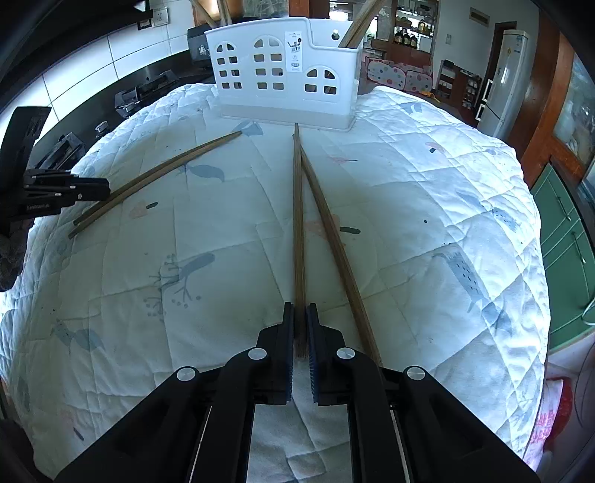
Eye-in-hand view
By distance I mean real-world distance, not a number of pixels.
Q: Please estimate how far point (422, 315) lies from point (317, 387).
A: 9 cm
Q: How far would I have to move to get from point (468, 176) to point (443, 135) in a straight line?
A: 9 cm
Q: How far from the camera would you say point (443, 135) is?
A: 25 cm
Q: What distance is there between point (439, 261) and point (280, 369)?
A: 14 cm
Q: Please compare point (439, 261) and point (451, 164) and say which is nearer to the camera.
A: point (439, 261)
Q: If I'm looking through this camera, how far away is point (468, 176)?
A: 20 cm
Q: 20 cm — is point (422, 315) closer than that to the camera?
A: yep
